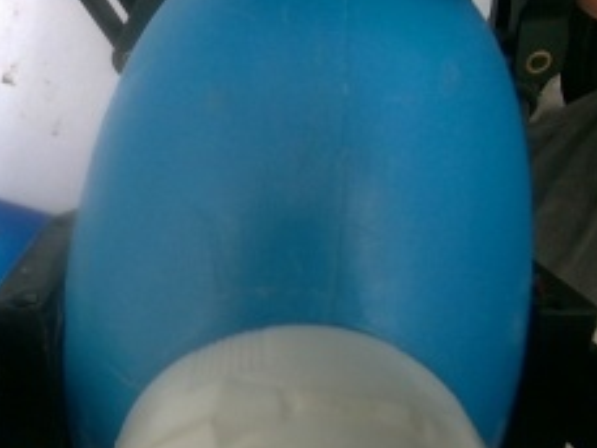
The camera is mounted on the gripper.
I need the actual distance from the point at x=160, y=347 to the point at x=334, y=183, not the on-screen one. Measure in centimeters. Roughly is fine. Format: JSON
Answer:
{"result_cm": 3}
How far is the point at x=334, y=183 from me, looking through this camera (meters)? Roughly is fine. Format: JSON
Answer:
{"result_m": 0.06}
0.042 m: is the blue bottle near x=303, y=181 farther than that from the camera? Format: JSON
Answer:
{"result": true}
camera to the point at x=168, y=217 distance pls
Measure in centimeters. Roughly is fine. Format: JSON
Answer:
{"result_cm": 6}
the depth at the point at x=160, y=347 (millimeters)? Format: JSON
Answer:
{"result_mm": 62}
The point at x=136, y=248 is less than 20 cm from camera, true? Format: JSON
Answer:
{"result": true}
